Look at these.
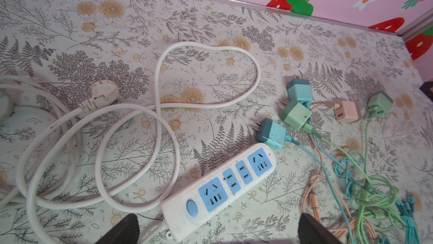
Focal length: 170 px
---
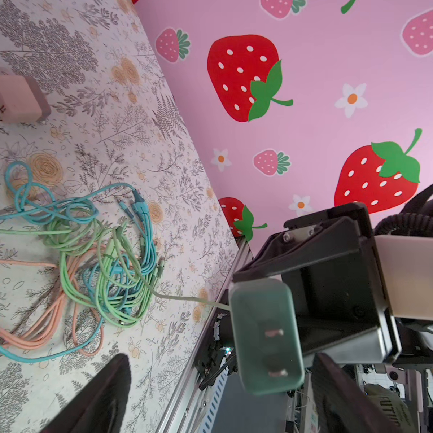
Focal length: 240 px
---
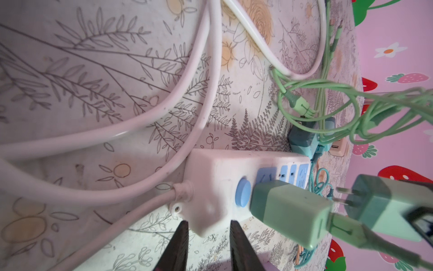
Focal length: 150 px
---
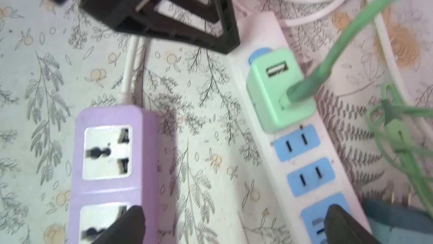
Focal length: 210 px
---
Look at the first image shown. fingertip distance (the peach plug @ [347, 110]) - 38.2 cm
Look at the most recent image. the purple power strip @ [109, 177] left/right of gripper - Left
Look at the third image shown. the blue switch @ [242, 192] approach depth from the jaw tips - 1.7 cm
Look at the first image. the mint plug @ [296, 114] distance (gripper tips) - 26.8 cm
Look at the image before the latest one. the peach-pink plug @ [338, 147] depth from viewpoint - 34.0 cm
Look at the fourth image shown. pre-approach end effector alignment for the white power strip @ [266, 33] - Right: 2.4 cm, up: 5.9 cm
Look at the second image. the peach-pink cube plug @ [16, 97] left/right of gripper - Left
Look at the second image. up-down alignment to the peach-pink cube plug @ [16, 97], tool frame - Up: 8.5 cm
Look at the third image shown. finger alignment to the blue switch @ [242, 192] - Right: 2.2 cm, up: 0.9 cm
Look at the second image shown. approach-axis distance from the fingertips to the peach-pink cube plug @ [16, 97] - 23.0 cm
